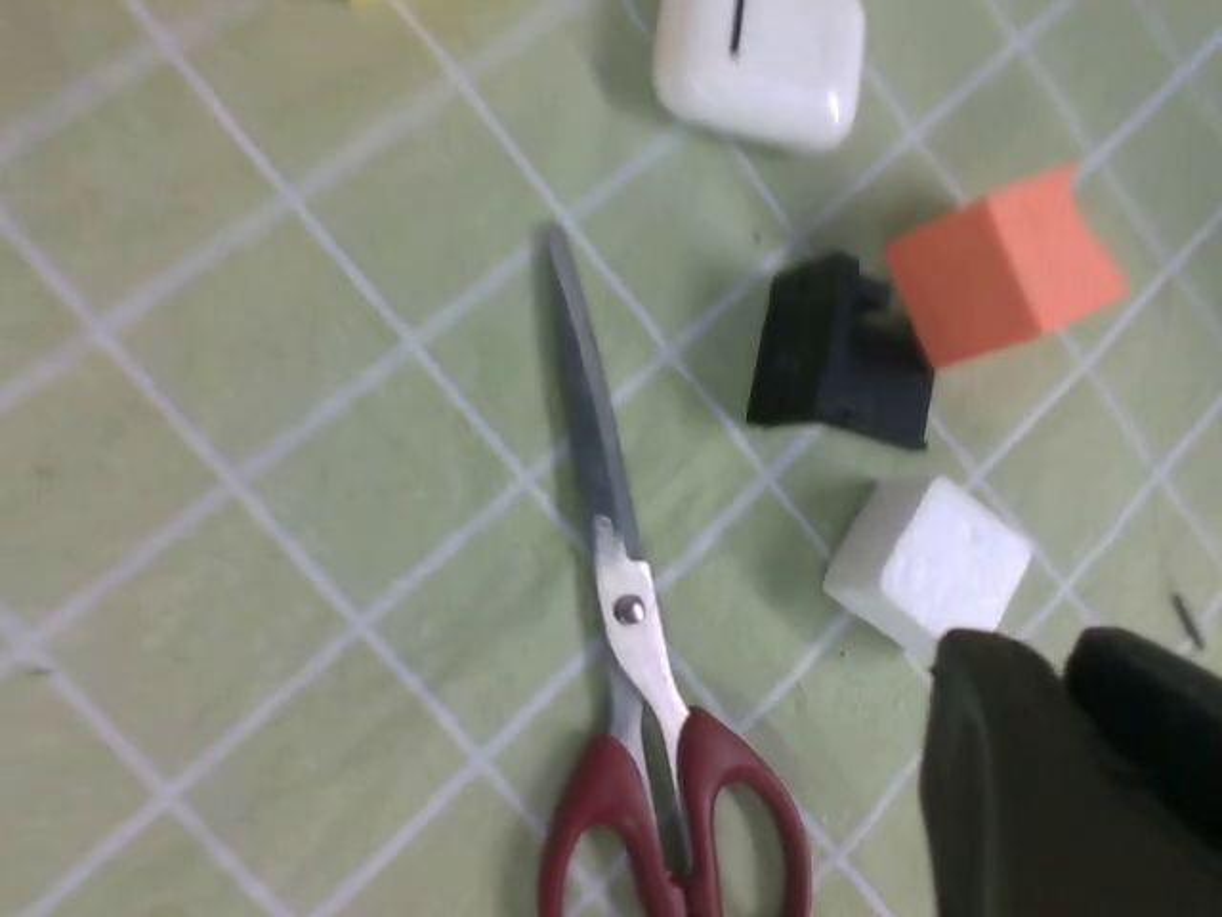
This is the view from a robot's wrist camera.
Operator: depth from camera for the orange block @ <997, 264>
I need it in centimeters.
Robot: Roughly 24.5 centimeters
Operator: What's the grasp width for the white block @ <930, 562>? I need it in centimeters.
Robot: Roughly 4.0 centimeters
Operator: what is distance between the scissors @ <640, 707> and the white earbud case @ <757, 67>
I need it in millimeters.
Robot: Roughly 148 millimeters
